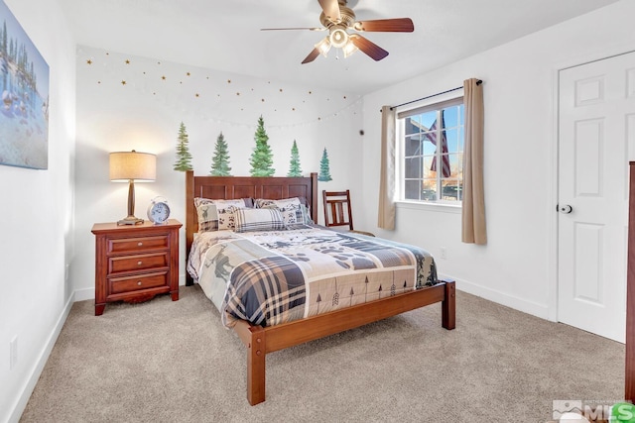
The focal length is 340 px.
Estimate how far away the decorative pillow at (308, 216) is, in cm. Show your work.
Edges: (302, 203), (310, 226)
Actual size ≈ 27.9 cm
Size in pixels = √((310 - 302)² + (226 - 203)²) = 24 px
Depth = focal length · actual size / size in pixels = 340 · 27.9 / 24 = 395.2 cm
